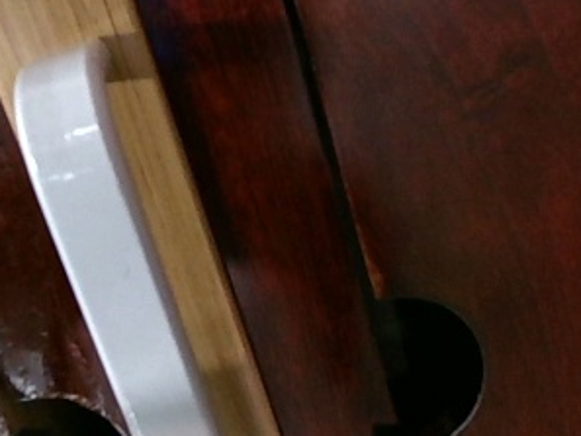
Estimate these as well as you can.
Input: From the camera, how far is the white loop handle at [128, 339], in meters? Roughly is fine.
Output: 0.13 m
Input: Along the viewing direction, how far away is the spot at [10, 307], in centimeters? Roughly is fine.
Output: 16 cm
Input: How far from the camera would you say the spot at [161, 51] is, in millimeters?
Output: 145 mm
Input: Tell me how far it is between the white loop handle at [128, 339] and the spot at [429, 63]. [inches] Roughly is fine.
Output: 3 in
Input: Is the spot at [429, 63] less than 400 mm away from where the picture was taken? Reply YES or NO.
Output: YES
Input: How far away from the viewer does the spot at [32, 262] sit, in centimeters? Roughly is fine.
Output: 16 cm
